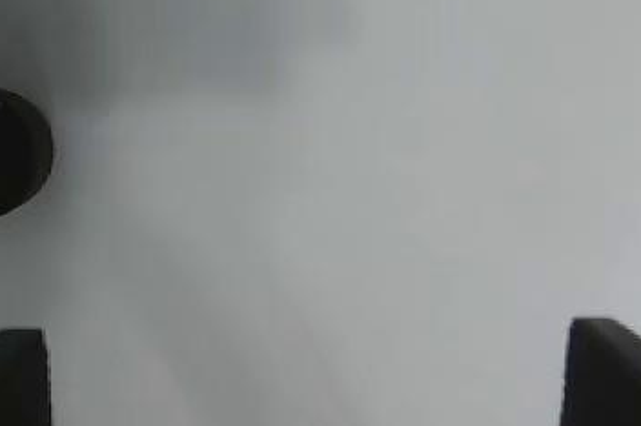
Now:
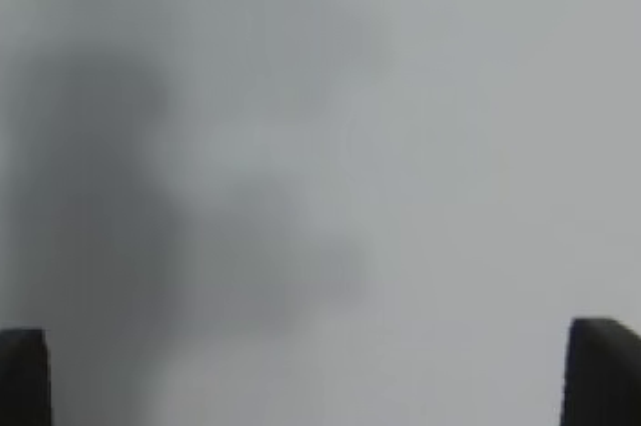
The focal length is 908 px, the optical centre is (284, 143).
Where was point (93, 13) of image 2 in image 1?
out of view
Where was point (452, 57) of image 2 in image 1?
out of view
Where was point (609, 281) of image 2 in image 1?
out of view
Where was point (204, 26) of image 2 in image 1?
out of view
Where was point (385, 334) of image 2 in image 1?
out of view
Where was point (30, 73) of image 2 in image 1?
out of view
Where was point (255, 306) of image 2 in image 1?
out of view
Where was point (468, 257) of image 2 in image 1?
out of view
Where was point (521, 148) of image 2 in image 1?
out of view
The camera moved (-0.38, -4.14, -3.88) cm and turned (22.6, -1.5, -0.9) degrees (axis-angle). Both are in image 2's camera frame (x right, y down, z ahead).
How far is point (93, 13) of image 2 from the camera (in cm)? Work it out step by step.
Same point in image 1: out of view, so can't triangulate
Estimated depth ≈ 45.5 cm
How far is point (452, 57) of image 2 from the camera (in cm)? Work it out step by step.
Same point in image 1: out of view, so can't triangulate
Estimated depth ≈ 41.0 cm
